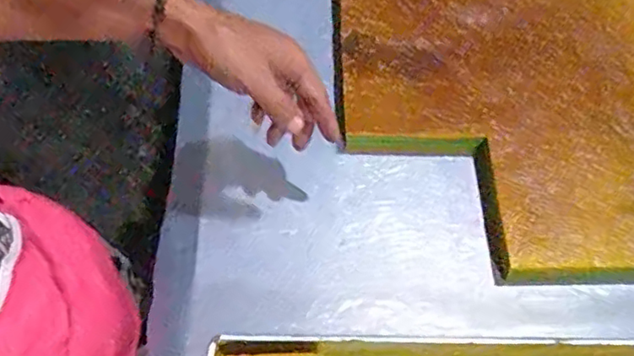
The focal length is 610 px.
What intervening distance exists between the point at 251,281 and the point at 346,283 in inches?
3.44

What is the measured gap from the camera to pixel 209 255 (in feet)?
1.88

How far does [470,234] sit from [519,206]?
2.11 inches

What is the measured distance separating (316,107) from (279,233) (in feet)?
0.45

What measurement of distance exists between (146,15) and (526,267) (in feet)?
1.26

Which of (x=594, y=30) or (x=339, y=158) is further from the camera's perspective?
(x=594, y=30)

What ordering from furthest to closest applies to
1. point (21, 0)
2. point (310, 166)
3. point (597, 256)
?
point (310, 166)
point (597, 256)
point (21, 0)

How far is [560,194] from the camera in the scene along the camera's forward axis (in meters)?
0.58

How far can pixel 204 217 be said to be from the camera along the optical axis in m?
0.59

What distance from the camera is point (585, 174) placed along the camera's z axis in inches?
23.51

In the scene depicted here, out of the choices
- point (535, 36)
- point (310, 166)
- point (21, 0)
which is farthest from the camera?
point (535, 36)

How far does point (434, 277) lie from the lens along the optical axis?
55.6 centimetres

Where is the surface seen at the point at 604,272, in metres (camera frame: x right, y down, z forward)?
(0.269, 0.088, 0.549)

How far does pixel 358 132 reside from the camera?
0.63 metres

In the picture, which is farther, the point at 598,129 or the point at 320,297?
the point at 598,129

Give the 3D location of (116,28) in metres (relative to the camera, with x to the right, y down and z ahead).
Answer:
(-0.144, -0.108, 0.460)

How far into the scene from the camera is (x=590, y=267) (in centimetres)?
53.9

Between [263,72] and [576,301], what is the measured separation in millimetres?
354

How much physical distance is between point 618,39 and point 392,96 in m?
0.29

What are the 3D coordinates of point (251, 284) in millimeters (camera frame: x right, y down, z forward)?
(-59, 98, 555)

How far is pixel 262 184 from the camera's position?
0.61 meters

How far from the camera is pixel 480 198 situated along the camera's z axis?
598mm

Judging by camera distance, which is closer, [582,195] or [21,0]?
[21,0]
